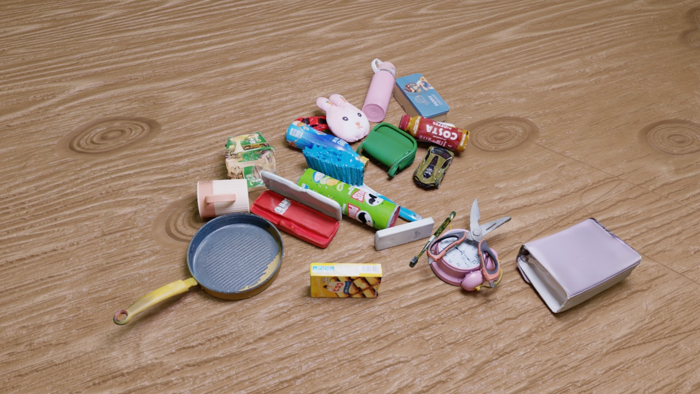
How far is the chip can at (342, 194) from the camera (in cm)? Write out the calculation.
Opposite edges: (299, 177), (396, 221)
Physical size across the view ≈ 24.1 cm
Size in pixels = √((396 - 299)² + (221 - 177)²) = 107 px
Focal length ≈ 500 px
Distance from the camera = focal length · physical size / size in pixels = 500 · 24.1 / 107 = 112.6 cm
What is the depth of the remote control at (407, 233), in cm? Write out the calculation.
Opposite edges: (374, 242), (433, 225)
Physical size across the view ≈ 13.5 cm
Size in pixels = √((433 - 374)² + (242 - 225)²) = 61 px
Distance from the camera = focal length · physical size / size in pixels = 500 · 13.5 / 61 = 110.7 cm
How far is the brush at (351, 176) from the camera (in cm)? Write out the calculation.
Opposite edges: (304, 154), (421, 218)
Physical size across the view ≈ 31.2 cm
Size in pixels = √((421 - 304)² + (218 - 154)²) = 133 px
Distance from the camera = focal length · physical size / size in pixels = 500 · 31.2 / 133 = 117.3 cm
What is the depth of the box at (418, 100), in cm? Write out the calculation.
Opposite edges: (401, 76), (439, 121)
Physical size across the view ≈ 16.0 cm
Size in pixels = √((439 - 401)² + (121 - 76)²) = 59 px
Distance from the camera = focal length · physical size / size in pixels = 500 · 16.0 / 59 = 135.6 cm
